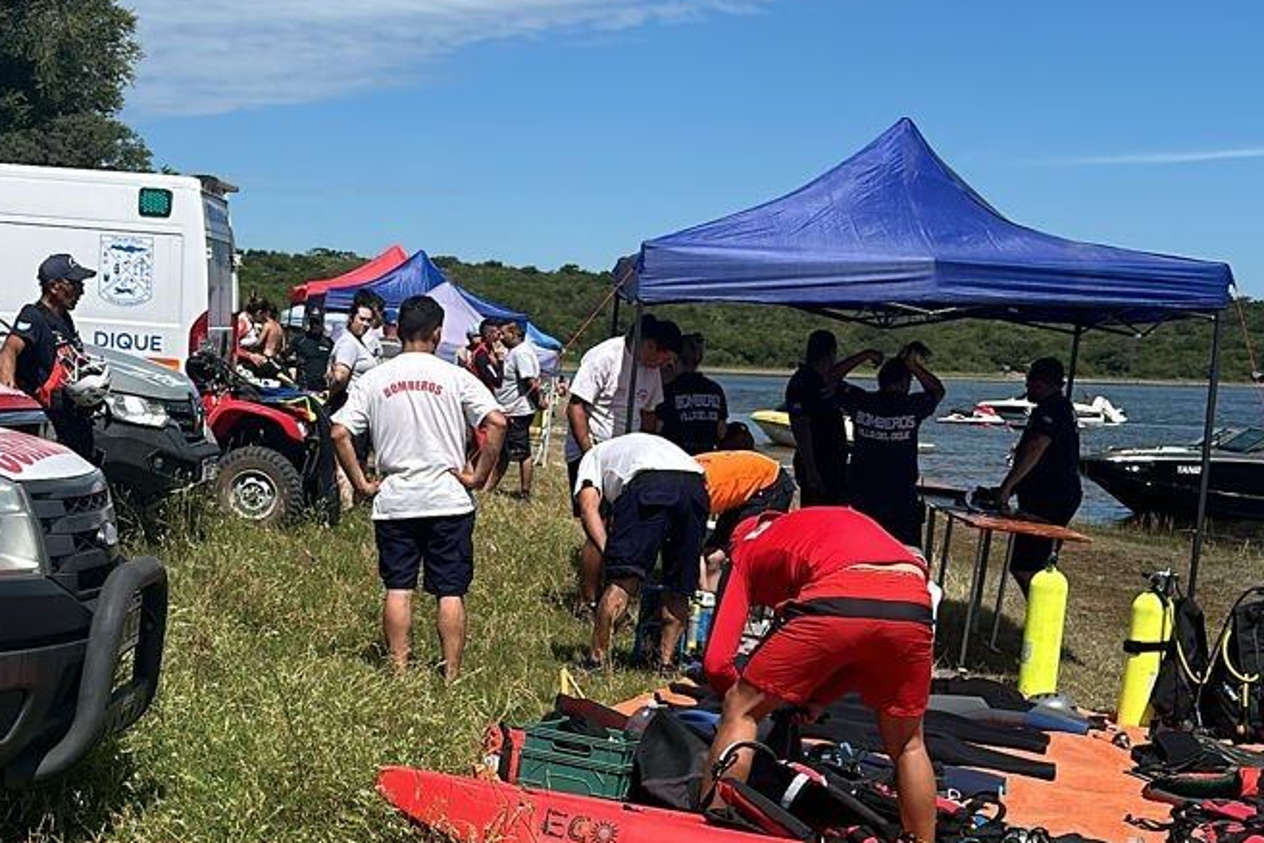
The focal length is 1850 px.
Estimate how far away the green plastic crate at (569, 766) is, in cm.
595.3
